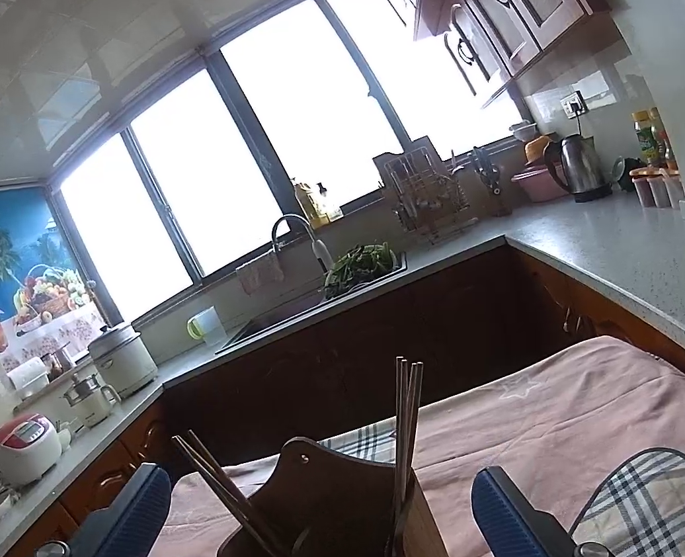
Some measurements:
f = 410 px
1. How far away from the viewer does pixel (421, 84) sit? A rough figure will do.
6 feet
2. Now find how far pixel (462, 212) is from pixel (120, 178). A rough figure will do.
6 feet
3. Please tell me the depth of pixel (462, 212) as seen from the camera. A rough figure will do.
5 feet
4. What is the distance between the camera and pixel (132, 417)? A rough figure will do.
4 feet
